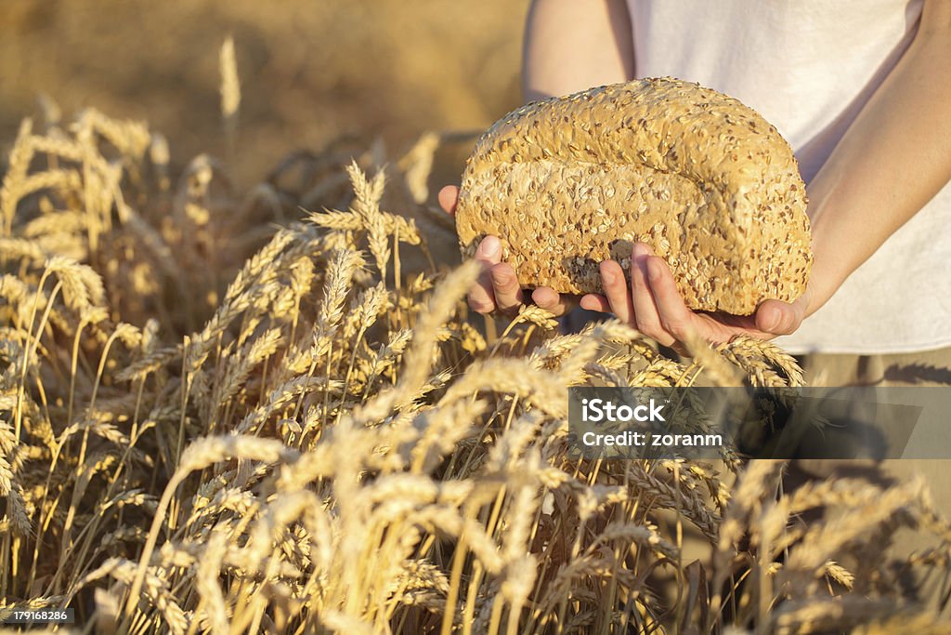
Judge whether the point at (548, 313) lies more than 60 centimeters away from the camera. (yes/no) Yes.
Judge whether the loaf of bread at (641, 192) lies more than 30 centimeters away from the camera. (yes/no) Yes.
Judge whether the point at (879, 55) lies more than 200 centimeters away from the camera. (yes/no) No.
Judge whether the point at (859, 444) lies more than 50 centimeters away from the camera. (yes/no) Yes.
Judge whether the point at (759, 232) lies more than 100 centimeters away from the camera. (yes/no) No.
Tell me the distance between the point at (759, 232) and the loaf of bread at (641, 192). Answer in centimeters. 9.0 centimeters.
